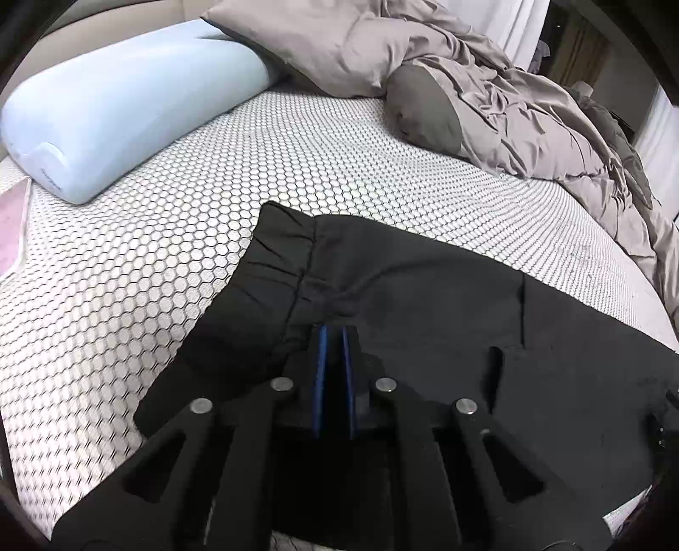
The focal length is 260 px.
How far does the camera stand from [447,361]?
0.150 meters

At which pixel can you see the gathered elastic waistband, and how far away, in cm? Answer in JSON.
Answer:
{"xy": [276, 263], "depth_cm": 16.8}

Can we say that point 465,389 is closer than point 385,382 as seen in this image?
No

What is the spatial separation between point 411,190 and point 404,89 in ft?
0.716

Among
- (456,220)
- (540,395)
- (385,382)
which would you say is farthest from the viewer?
(456,220)

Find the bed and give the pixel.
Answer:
[127, 276]

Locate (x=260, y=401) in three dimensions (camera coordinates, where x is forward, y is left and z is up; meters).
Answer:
(0.065, 0.020, -0.037)

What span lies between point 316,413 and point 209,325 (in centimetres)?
9.8

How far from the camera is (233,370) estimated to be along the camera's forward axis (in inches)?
4.81

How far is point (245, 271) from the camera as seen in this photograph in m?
0.160

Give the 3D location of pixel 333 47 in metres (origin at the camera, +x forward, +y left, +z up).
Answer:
(0.335, -0.003, 0.382)

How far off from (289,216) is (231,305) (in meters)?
0.082

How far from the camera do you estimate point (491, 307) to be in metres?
0.179

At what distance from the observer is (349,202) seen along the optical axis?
243mm

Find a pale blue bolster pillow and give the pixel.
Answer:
(119,110)

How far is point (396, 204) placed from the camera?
0.257 meters

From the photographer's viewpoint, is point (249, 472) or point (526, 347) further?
point (526, 347)

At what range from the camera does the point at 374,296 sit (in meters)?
0.170

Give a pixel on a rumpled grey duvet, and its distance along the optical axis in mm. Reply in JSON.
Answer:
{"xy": [509, 98], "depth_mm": 425}

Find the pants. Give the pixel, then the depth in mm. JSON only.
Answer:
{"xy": [424, 305], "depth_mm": 173}

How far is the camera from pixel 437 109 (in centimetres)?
32.9

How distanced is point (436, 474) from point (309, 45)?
1.677 ft
